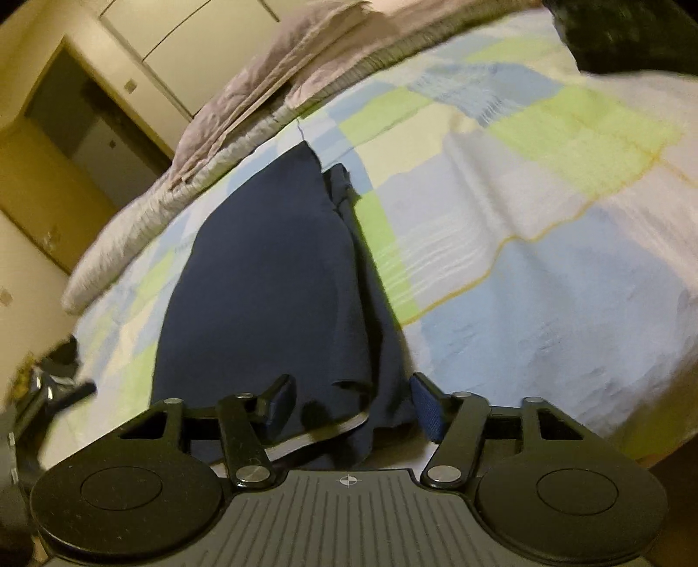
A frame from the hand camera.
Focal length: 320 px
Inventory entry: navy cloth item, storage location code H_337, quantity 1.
Prompt: Camera-wise, the spot at pixel column 80, row 241 or the spot at pixel column 508, row 155, which is closer?
Response: the spot at pixel column 508, row 155

Prompt: I'd like the distance from the camera to the spot at pixel column 409, row 494. Give it in centimeters.
Response: 5.2 cm.

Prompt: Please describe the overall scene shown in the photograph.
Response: The photograph shows a tilted view of a bedroom, with a dark navy cloth lying on a bed that has a blue, green, yellow and white checked cover. A black and grey gripper occupies the bottom of the view. Pale pinkish bedding lies along the far side of the bed, with pale panels and a doorway in the background.

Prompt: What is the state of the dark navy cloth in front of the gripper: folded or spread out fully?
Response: Folded

Prompt: what is distance of the spot at pixel column 215, row 117 to the camera
Give it in centimeters.
Response: The depth is 74.4 cm.

Prompt: How much extra depth does the point at pixel column 207, row 54 have over the spot at pixel column 483, row 61? Give it in centimeters.
Response: 115.5 cm, approximately.

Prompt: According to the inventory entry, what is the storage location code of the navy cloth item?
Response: H_337

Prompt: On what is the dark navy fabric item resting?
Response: It is resting on a bed covered with a patchwork-patterned sheet.

